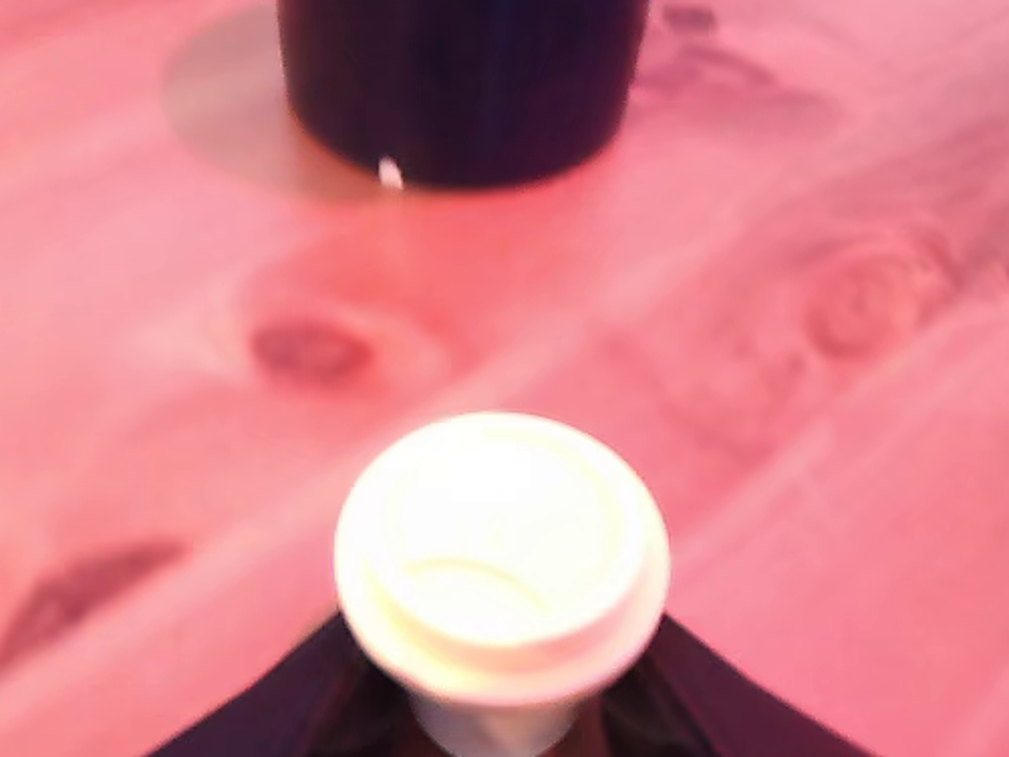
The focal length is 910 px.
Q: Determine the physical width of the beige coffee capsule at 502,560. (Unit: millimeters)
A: 34 mm
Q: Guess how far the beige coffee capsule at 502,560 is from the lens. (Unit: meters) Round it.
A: 0.10 m
